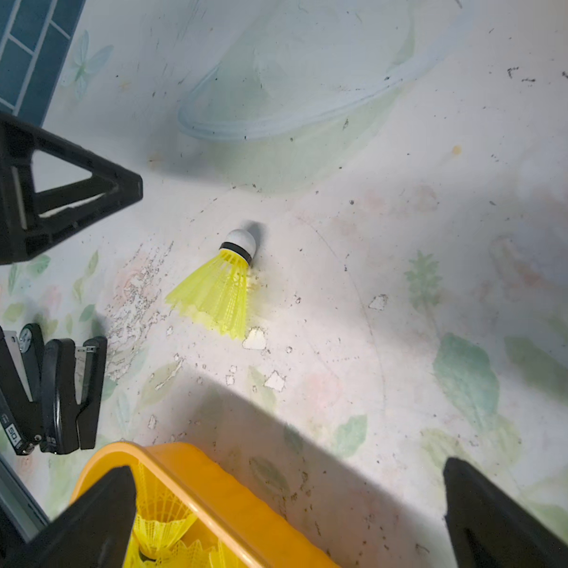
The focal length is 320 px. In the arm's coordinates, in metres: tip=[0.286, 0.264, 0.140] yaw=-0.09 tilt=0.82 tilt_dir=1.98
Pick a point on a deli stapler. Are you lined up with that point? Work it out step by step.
Deli stapler: at (27, 371)
Spot straight below the gripper: (372, 423)
Error right in the picture ≈ -0.402 m
Error up in the picture ≈ 0.031 m
Picture right, in the arm's axes = (cos(yaw), sin(yaw)) = (cos(-0.09), sin(-0.09)) = (0.996, -0.090)
Picture up, in the arm's axes = (-sin(yaw), cos(yaw)) = (0.090, 0.996)
Move = error right * picture right + error up * picture up = -0.402 * (0.996, -0.090) + 0.031 * (0.090, 0.996) = (-0.398, 0.067) m
Target = tip + move = (0.286, 0.264) + (-0.398, 0.067) = (-0.112, 0.331) m
Distance to move = sqrt((-0.398)^2 + 0.067^2) = 0.404 m
Lined up (within 0.02 m)? 0.404 >= 0.02, so no
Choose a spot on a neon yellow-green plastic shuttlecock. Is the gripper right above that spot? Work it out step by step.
Neon yellow-green plastic shuttlecock: at (163, 521)
Spot straight below the gripper: (372, 423)
Error right in the picture ≈ -0.129 m
Error up in the picture ≈ -0.060 m
Picture right, in the arm's axes = (cos(yaw), sin(yaw)) = (cos(-0.09), sin(-0.09)) = (0.996, -0.090)
Picture up, in the arm's axes = (-sin(yaw), cos(yaw)) = (0.090, 0.996)
Move = error right * picture right + error up * picture up = -0.129 * (0.996, -0.090) + (-0.060) * (0.090, 0.996) = (-0.134, -0.048) m
Target = tip + move = (0.286, 0.264) + (-0.134, -0.048) = (0.152, 0.216) m
Distance to move = sqrt((-0.134)^2 + (-0.048)^2) = 0.142 m
Lined up (within 0.02 m)? 0.142 >= 0.02, so no
